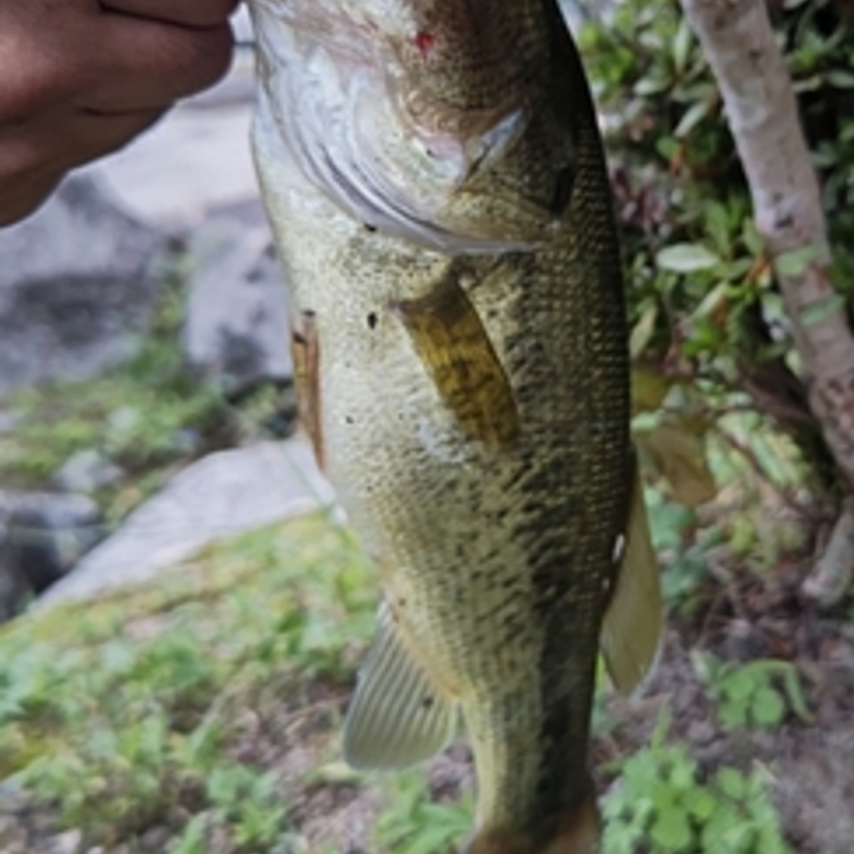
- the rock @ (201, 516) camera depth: 61 inches
